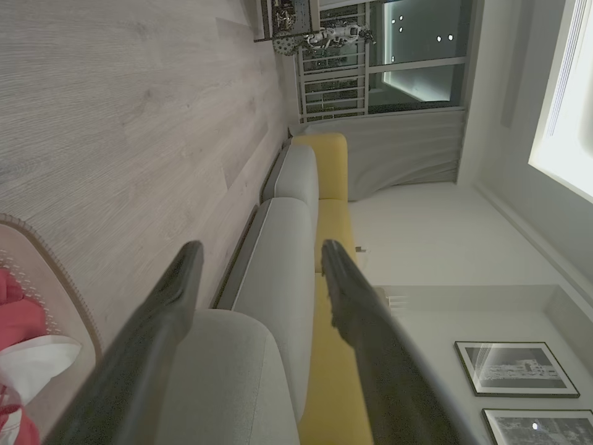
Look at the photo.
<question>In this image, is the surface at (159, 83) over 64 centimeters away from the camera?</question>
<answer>Yes.</answer>
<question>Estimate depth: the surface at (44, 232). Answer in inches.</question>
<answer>18.9 inches.</answer>
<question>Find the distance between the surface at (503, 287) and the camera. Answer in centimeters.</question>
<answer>256.1 centimeters.</answer>
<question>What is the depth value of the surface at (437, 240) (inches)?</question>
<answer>124.1 inches.</answer>
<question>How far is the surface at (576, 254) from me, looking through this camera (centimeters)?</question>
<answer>274.8 centimeters.</answer>
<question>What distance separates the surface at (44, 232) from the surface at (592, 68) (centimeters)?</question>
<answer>400.6 centimeters.</answer>
